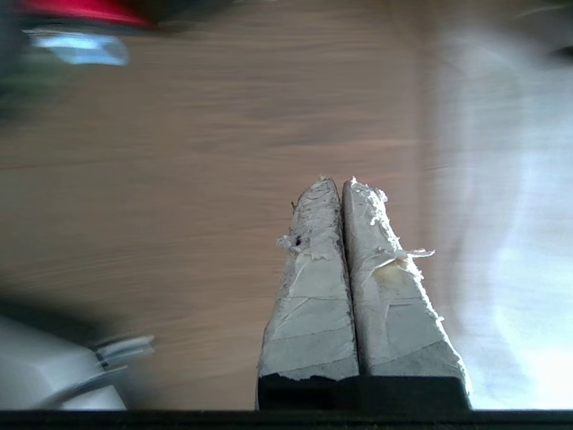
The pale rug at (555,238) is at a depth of 87.9 centimeters.
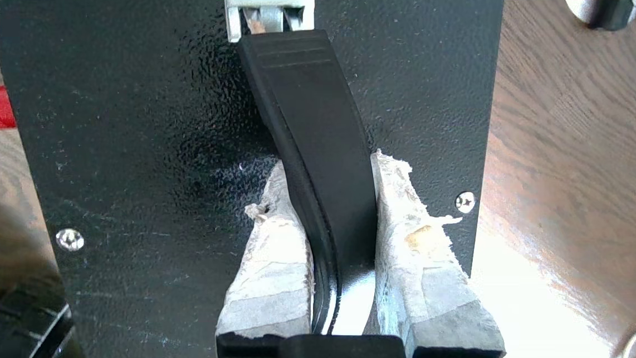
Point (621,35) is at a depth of 43.7 centimeters.
